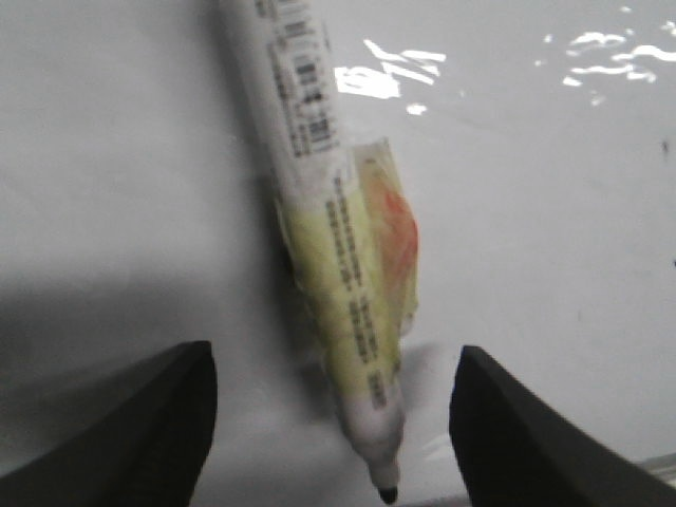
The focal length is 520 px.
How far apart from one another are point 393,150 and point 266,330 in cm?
5.3

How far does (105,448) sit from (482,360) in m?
0.069

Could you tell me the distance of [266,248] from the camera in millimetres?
121

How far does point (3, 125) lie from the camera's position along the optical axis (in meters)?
0.102

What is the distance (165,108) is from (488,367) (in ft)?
0.270

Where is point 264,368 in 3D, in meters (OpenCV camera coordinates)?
(-0.019, 0.034, 0.132)

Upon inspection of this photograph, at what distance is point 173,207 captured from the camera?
113mm

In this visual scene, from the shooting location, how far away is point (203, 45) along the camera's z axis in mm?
103

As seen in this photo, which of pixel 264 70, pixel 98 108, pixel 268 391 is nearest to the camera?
pixel 264 70

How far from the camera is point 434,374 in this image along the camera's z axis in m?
0.143

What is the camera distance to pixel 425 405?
14.6 centimetres

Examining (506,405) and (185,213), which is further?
(185,213)

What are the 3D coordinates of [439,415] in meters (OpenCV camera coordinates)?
(0.029, 0.052, 0.148)

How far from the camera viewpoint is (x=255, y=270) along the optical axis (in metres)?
0.122

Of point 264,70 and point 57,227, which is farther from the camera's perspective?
point 57,227

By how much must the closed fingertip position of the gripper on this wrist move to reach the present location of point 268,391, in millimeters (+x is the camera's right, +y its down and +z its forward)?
(-18, 8, 18)

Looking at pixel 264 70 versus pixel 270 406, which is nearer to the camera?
pixel 264 70

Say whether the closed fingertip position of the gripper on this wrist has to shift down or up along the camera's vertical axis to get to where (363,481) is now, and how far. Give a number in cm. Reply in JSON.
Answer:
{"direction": "down", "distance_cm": 3.9}

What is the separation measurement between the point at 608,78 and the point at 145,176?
0.107 metres

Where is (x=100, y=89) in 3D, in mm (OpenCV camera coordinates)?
(-47, -28, 103)

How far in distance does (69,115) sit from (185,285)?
0.043m

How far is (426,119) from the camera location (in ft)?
0.383

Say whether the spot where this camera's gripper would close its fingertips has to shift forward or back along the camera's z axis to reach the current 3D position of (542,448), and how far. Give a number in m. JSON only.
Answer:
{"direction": "back", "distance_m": 0.040}

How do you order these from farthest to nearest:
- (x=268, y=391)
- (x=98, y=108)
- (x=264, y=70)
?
(x=268, y=391), (x=98, y=108), (x=264, y=70)

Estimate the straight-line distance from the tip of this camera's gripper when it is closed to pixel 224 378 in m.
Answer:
0.032

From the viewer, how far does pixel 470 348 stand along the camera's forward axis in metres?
0.113

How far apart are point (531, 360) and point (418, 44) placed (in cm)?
9.2
